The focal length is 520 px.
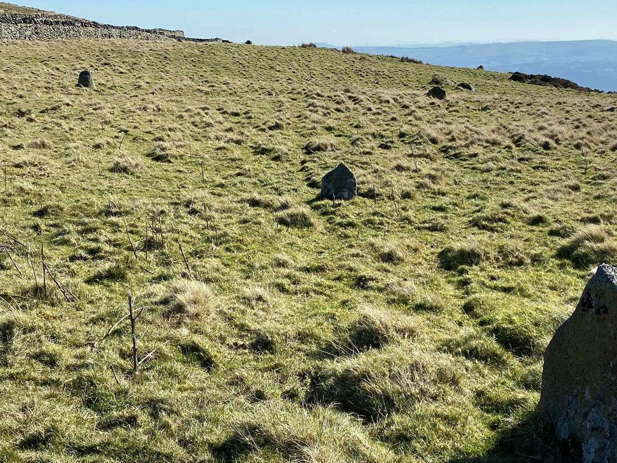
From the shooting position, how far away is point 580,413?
197 inches

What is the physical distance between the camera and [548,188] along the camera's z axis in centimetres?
1627

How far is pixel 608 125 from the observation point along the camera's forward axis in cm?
2679

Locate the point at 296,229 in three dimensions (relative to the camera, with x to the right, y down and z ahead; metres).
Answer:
(-0.23, -0.05, 13.09)

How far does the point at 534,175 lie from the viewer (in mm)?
18231

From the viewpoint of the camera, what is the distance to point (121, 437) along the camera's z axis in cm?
582

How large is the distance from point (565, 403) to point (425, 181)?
12.5 m

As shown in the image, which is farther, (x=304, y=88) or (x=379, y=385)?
(x=304, y=88)

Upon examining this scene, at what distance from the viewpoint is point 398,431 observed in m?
5.82

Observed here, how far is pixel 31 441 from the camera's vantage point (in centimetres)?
582

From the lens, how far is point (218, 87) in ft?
119

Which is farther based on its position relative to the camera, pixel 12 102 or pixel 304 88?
pixel 304 88

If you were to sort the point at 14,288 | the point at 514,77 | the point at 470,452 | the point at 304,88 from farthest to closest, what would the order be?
the point at 514,77 > the point at 304,88 > the point at 14,288 > the point at 470,452

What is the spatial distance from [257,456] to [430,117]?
2643 cm

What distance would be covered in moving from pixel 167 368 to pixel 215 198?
8593 millimetres

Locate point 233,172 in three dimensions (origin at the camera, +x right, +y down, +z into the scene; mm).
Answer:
(-2459, -2016, 18151)

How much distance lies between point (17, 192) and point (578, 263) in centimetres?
1414

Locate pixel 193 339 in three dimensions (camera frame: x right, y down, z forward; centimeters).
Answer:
(-160, 154, 771)

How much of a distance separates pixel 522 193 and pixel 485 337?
31.9 ft

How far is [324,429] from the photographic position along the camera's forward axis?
5657 millimetres

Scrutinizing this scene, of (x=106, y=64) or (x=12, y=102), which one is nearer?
(x=12, y=102)

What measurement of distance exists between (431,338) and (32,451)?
5.19 meters

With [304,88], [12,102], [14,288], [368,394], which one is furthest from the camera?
[304,88]
